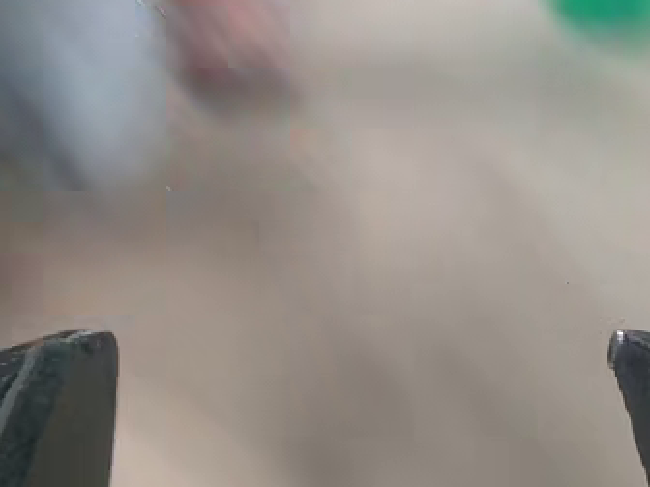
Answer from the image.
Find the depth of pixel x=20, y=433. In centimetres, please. 6.5 cm, roughly.
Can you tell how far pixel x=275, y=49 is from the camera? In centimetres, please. It's roughly 34.1 cm from the lens.
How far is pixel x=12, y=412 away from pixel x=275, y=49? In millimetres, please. It's about 292 mm.
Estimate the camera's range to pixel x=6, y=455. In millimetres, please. I'd say 63 mm.
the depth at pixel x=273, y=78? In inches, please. Close to 13.6 in.
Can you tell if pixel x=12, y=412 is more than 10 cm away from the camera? nope
